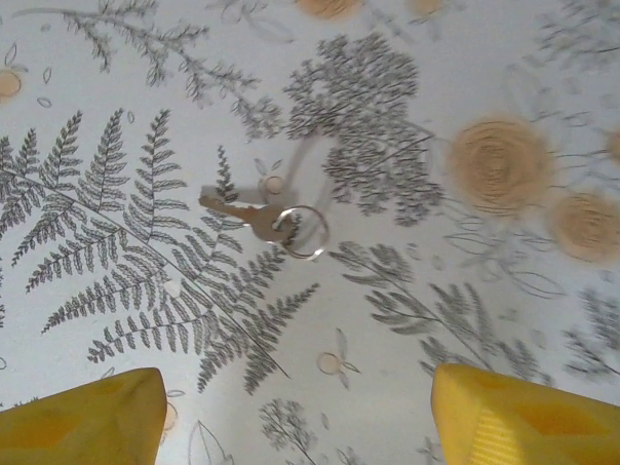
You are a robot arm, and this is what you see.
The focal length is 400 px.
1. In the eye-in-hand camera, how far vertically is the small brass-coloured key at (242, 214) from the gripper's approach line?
up: 10 mm
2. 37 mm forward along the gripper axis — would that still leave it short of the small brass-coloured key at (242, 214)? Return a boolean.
true
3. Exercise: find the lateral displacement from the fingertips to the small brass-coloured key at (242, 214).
left: 21 mm
